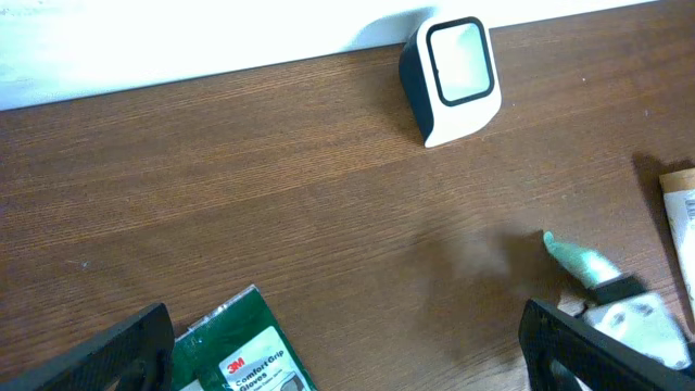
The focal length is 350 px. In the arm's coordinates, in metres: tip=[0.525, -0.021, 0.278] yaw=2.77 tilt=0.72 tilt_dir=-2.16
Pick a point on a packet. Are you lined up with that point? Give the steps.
Packet: at (232, 354)
Going straight down, the gripper lands at: (297, 291)
Offset right in the image ≈ -0.060 m
Offset up in the image ≈ -0.059 m
Image right, in the arm's axes = (cos(yaw), sin(yaw)) = (cos(2.77), sin(2.77)) = (-0.932, 0.363)
Image up, in the arm's axes = (-sin(yaw), cos(yaw)) = (-0.363, -0.932)
Move = offset right · image right + offset up · image up = -0.060 · (-0.932, 0.363) + (-0.059) · (-0.363, -0.932) = (0.077, 0.033) m
Target = tip + move = (0.525, -0.021) + (0.077, 0.033) = (0.602, 0.012) m
Distance to move = √(0.077² + 0.033²) = 0.084 m
Lined up (within 0.02 m)? 0.084 ≥ 0.02, so no
